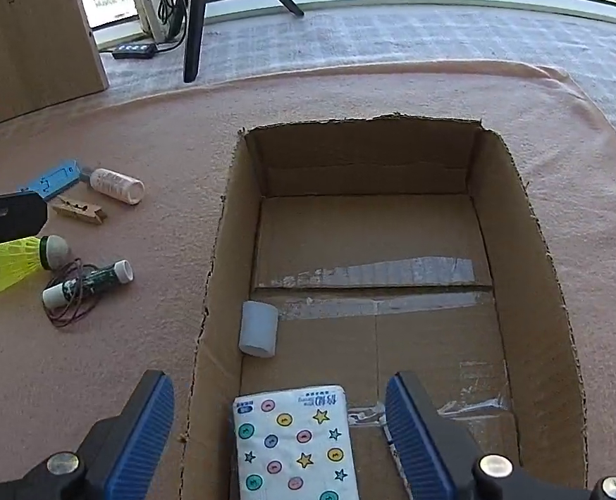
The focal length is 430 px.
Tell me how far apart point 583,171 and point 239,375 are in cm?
32.5

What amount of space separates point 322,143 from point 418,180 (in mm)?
75

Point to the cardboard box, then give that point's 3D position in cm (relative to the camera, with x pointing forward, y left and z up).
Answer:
(550,272), at (19.8, -12.4, -1.0)

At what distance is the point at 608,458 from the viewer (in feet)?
0.628

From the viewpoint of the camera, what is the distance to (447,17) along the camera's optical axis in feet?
1.671

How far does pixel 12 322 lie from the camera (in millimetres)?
278

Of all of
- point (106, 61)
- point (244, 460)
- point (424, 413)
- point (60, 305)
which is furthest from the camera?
point (106, 61)

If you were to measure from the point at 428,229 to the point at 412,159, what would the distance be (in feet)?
0.161

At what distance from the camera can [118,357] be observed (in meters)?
0.258

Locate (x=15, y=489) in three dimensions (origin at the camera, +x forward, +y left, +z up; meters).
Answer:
(0.058, 0.053, -0.044)

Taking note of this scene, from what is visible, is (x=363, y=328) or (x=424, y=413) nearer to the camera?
(x=424, y=413)

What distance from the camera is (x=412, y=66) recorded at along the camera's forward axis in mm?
419

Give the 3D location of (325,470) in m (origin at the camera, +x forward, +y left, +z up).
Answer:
(0.178, -0.009, -0.099)

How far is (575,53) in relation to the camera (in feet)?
1.503

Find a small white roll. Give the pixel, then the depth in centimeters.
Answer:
(259, 328), 24.5 centimeters

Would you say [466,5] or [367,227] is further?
[466,5]

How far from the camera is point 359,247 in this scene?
287mm

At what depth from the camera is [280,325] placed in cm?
25.9

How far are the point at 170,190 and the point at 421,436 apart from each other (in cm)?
30.5
